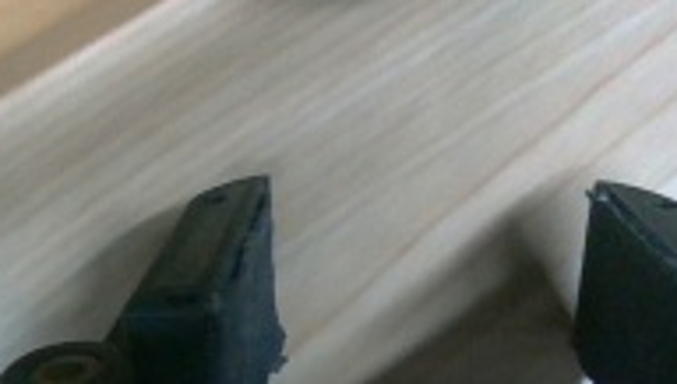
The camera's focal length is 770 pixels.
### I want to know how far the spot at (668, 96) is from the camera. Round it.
about 0.12 m

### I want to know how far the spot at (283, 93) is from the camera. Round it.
about 0.12 m

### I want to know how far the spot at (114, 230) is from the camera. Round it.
about 0.11 m

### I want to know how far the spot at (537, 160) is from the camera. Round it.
about 0.12 m

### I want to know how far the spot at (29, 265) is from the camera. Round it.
about 0.11 m

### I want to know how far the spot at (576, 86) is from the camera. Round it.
about 0.12 m

